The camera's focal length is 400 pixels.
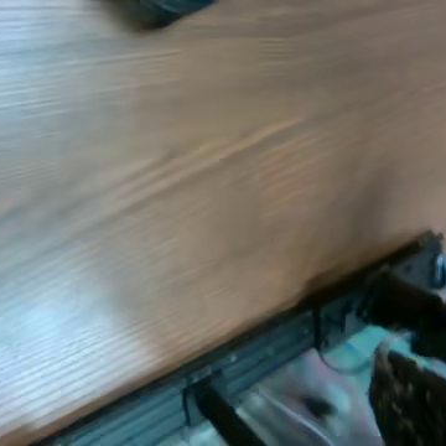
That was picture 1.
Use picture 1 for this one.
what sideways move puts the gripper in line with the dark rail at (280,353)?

It's 10.8 centimetres right.

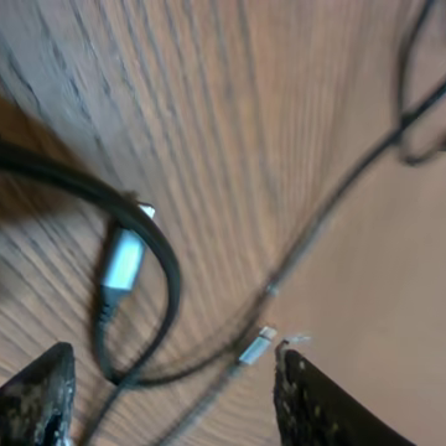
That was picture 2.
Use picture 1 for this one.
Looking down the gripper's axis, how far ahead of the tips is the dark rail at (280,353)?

About 26.0 centimetres along the axis.

